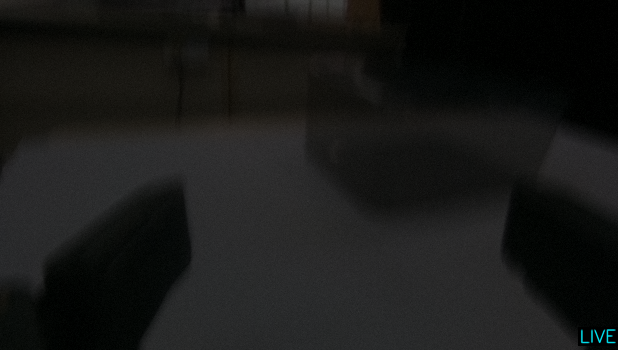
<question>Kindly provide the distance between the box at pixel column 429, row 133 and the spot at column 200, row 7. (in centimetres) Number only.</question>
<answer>167.2</answer>
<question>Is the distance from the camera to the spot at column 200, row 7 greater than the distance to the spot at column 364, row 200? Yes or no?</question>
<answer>yes</answer>
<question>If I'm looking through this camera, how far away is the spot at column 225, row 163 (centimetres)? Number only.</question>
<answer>36.2</answer>
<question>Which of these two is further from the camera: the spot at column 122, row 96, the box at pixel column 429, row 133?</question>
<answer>spot at column 122, row 96</answer>
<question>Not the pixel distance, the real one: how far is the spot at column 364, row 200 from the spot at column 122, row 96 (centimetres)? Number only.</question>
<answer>134.2</answer>
